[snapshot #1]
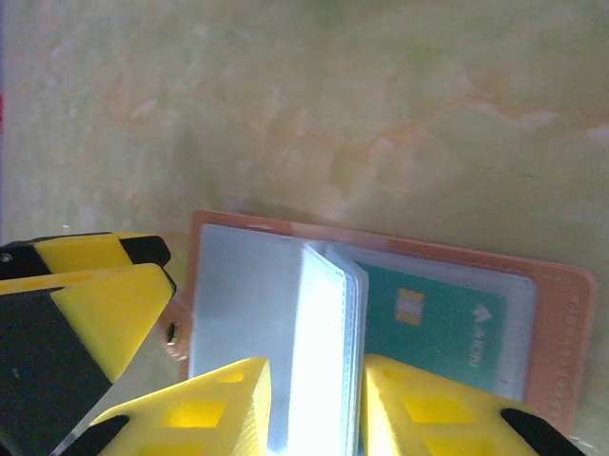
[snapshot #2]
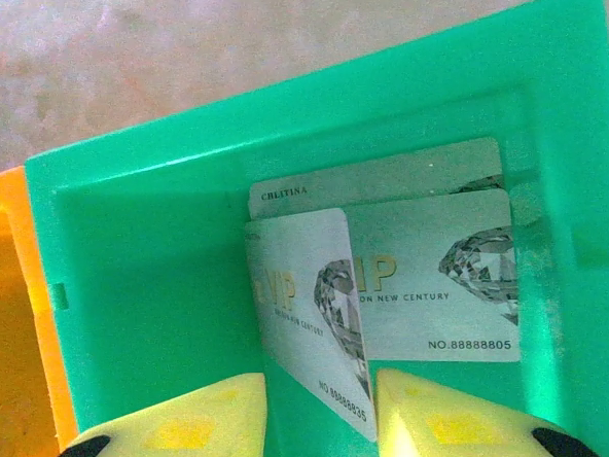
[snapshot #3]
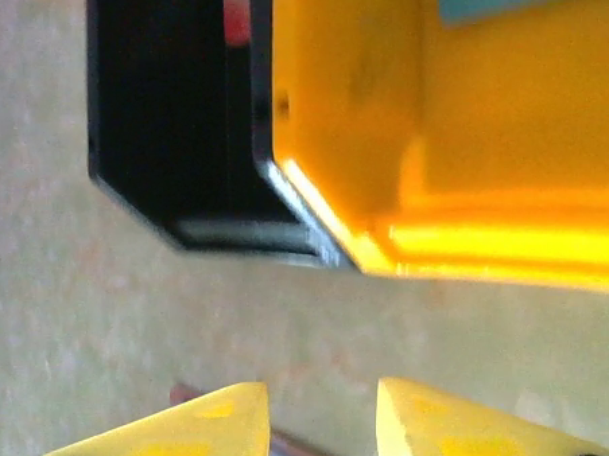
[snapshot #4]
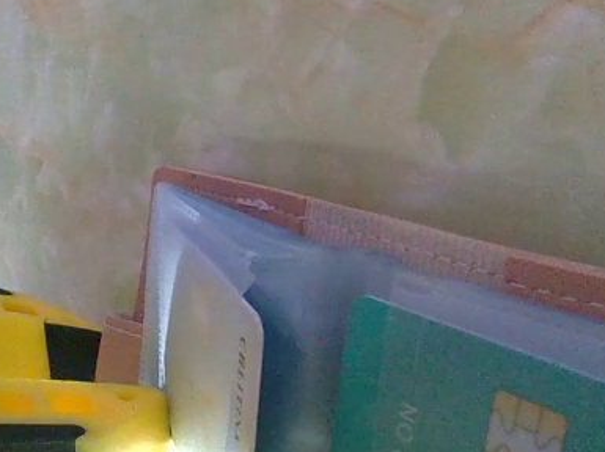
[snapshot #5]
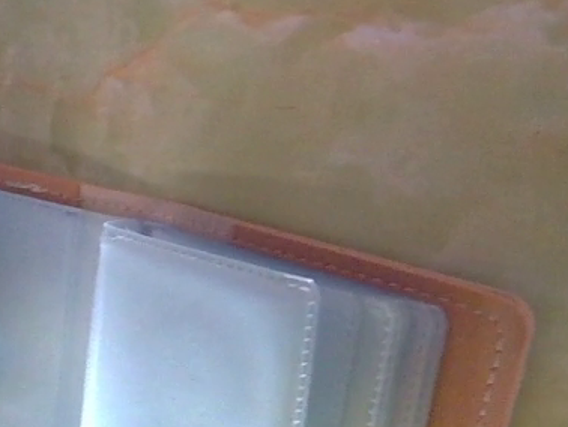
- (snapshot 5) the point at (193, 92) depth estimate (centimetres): 13.1
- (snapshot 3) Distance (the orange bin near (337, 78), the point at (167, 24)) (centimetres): 12.8
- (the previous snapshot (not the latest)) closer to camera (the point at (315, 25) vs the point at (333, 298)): point at (333, 298)
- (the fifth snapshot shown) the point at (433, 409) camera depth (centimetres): 10.8
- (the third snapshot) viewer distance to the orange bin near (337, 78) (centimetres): 17.3
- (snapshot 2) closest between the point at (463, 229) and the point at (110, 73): point at (463, 229)
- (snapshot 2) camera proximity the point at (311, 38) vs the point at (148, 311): point at (148, 311)
